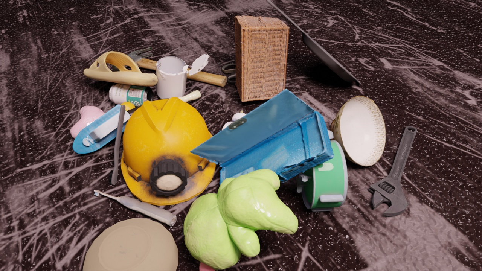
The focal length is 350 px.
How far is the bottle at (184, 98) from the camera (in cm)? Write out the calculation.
Edge pixels: (127, 108), (201, 96)
Real span across the line of sight ~ 18.5 cm
Span in the image = sqrt((201 - 127)**2 + (108 - 96)**2) = 75 px
Depth = focal length * real span / span in the image = 350 * 18.5 / 75 = 86.3 cm
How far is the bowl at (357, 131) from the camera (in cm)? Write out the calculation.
Edge pixels: (360, 95), (361, 165)
Real span across the line of sight ~ 14.6 cm
Span in the image = sqrt((361 - 360)**2 + (165 - 95)**2) = 70 px
Depth = focal length * real span / span in the image = 350 * 14.6 / 70 = 73.0 cm
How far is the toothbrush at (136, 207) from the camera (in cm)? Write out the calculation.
Edge pixels: (95, 190), (175, 223)
Real span across the line of sight ~ 16.3 cm
Span in the image = sqrt((175 - 95)**2 + (223 - 190)**2) = 87 px
Depth = focal length * real span / span in the image = 350 * 16.3 / 87 = 65.6 cm
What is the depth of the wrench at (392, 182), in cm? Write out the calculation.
Edge pixels: (405, 127), (394, 216)
Real span across the line of sight ~ 18.2 cm
Span in the image = sqrt((405 - 394)**2 + (216 - 127)**2) = 90 px
Depth = focal length * real span / span in the image = 350 * 18.2 / 90 = 70.8 cm
